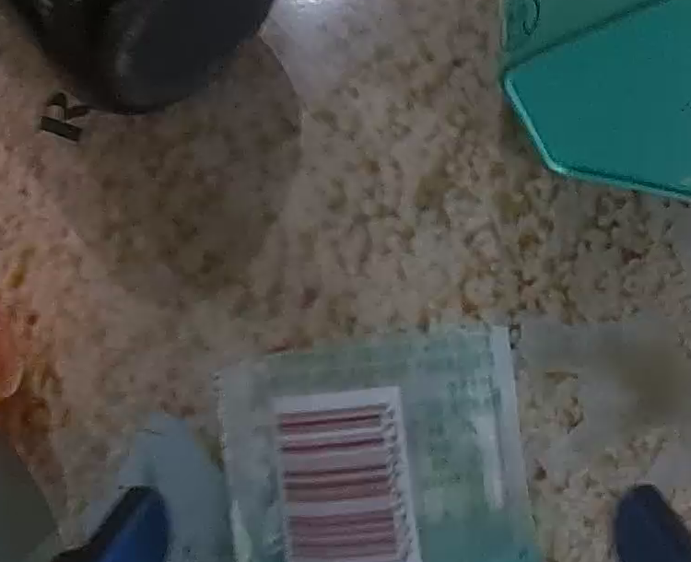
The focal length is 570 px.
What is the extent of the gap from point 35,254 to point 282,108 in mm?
87

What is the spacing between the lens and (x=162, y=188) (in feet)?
0.516

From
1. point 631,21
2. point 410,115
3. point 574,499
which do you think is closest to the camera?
point 631,21

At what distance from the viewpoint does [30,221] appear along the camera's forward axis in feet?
0.515

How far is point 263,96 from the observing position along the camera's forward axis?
16.1 cm

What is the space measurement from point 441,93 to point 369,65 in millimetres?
23

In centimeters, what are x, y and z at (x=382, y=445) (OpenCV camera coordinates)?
(0.6, 2.5, 8.4)

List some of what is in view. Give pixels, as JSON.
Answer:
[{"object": "clear green cup", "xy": [386, 533]}]

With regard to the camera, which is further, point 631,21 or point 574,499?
point 574,499

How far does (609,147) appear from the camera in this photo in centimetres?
12.9

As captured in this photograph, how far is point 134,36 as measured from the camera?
0.374 feet

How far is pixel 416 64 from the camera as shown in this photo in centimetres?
16.2

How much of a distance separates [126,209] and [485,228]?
0.103m

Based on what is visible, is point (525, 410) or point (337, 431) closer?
point (337, 431)

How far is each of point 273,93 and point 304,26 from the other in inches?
1.03

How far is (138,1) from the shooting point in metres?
0.107

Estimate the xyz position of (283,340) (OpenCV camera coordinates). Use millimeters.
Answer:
(-16, 16, 148)

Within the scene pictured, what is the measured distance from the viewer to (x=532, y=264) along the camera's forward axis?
0.494 ft
